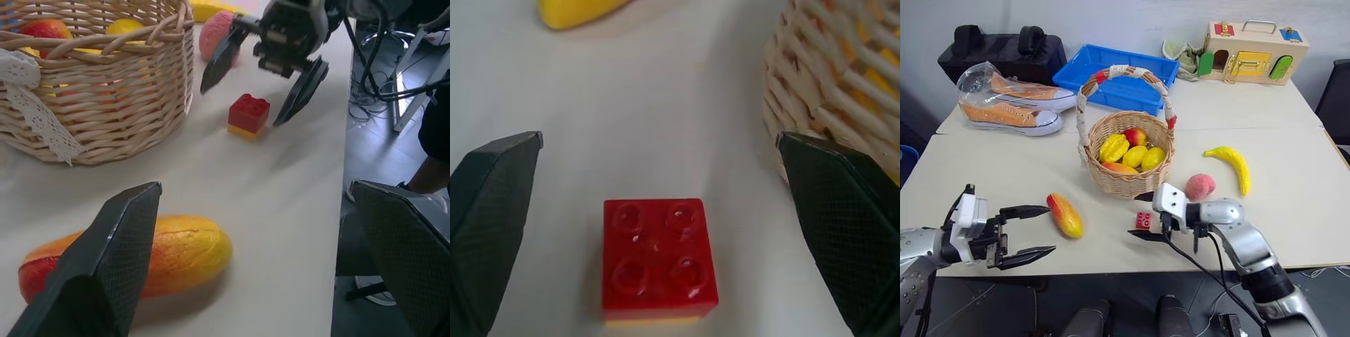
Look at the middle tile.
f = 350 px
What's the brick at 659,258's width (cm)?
3.2 centimeters
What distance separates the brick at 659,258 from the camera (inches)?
4.0 inches
